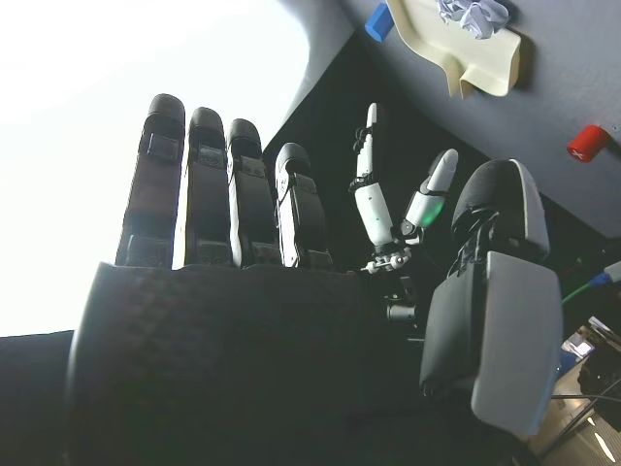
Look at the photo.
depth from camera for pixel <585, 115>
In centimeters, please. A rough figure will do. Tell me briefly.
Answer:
Maybe 34 centimeters.
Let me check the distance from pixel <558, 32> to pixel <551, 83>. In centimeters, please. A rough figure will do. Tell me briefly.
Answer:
I'd say 9 centimeters.
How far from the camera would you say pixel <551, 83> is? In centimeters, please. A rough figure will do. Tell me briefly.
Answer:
Pixel <551, 83> sits about 34 centimeters away.
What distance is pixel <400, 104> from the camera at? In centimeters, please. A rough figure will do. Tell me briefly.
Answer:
The depth is 82 centimeters.
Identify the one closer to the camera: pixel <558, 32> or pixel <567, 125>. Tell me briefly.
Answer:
Pretty sure it's pixel <558, 32>.
